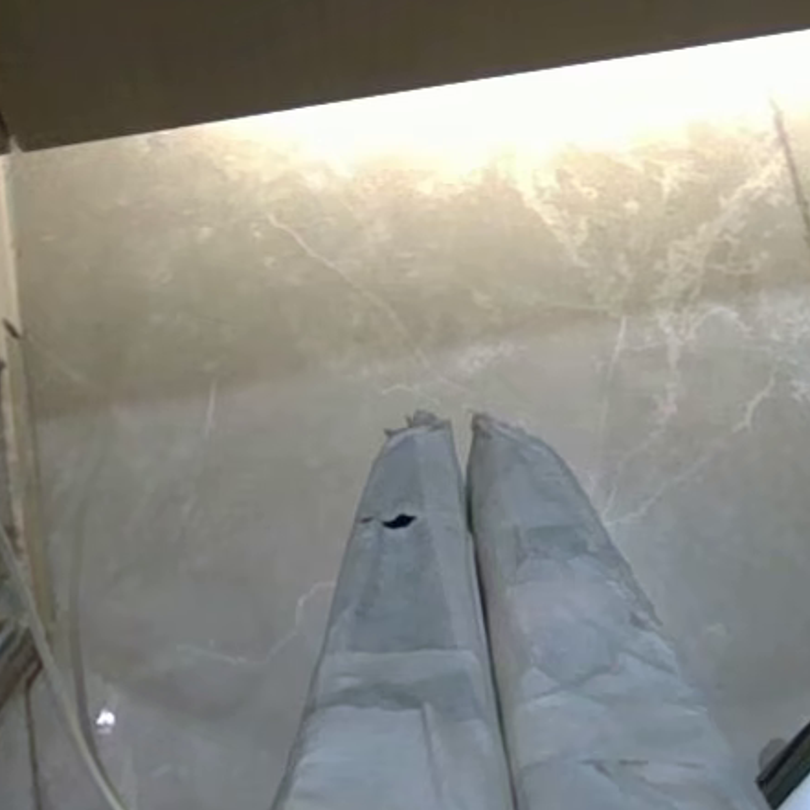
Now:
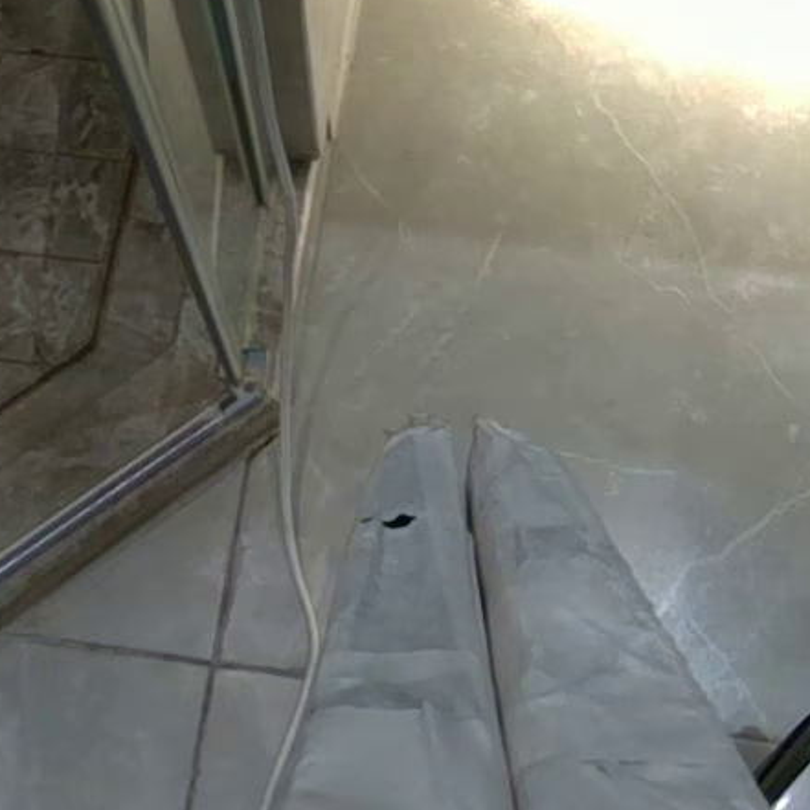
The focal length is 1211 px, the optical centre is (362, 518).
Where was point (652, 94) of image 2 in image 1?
[325, 197]
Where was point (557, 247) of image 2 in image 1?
[274, 378]
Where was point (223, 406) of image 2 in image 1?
out of view
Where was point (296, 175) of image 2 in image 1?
out of view
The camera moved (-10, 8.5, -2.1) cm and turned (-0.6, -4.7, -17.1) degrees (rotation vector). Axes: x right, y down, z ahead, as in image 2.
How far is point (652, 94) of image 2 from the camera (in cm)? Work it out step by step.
Same point in image 1: (325, 197)
Lens distortion: small
Without the rotation = (325, 197) rotated by (0.6, 4.7, 17.1) degrees = (522, 200)
Disparity in x = 522 - 652 = -130 px
Pixels from centre = 522 - 362 = 160 px
Depth = (focal length · move right - pixels from centre · move ahead) / disparity = (1211 · (-10) - 160 · (-2.1)) / (-130) = (-12110 - (-336)) / (-130) = -11774 / (-130) = 90.6 cm
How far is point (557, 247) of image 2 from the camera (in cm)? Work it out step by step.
Same point in image 1: (274, 378)
Lens distortion: small
Without the rotation = (274, 378) rotated by (0.6, 4.7, 17.1) degrees = (419, 360)
Disparity in x = 419 - 557 = -138 px
Pixels from centre = 419 - 362 = 57 px
Depth = (focal length · move right - pixels from centre · move ahead) / disparity = (1211 · (-10) - 57 · (-2.1)) / (-138) = (-12110 - (-119.7)) / (-138) = -11990.3 / (-138) = 86.9 cm
